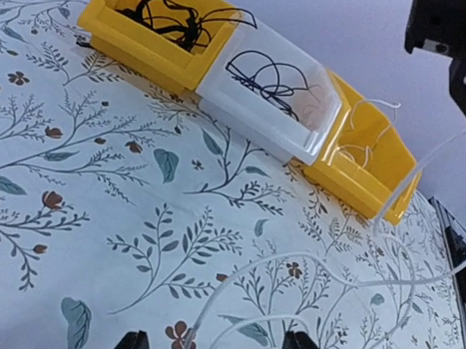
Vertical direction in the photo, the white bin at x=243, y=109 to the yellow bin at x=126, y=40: up.
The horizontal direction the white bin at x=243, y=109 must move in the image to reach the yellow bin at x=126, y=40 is left.
